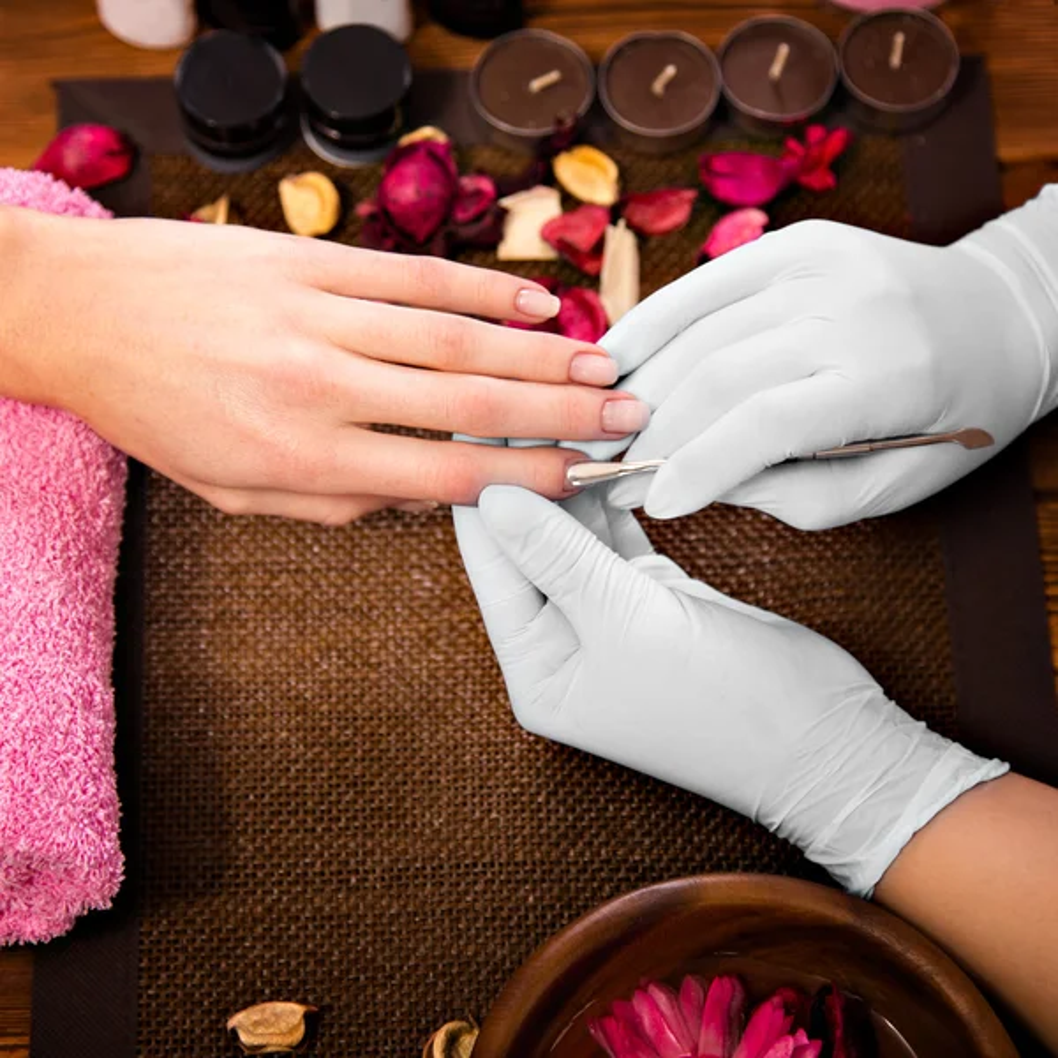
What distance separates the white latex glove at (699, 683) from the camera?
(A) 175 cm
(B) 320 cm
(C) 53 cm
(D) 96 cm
C
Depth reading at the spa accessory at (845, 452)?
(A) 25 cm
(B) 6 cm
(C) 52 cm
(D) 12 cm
C
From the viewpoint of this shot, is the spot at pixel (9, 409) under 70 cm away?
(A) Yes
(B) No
A
